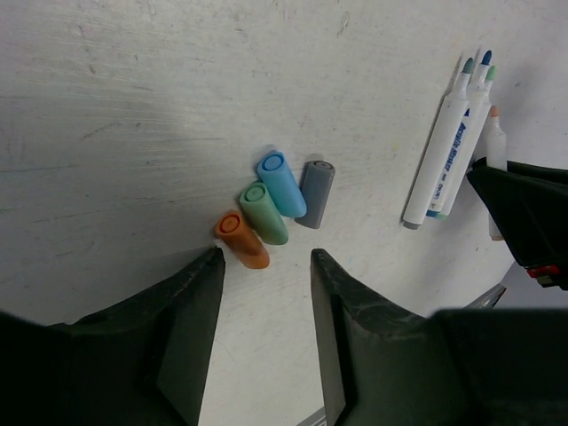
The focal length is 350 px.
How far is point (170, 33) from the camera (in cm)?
9.5
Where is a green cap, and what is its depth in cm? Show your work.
Position in the image: (264, 219)
Endpoints: (249, 223), (277, 209)
Size in pixels = √((277 - 249)² + (223 - 209)²) = 31 px
Real size ≈ 1.3 cm
Depth = focal length · real size / size in pixels = 350 · 1.3 / 31 = 14.7 cm
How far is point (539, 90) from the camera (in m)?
0.283
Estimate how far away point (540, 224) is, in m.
0.245
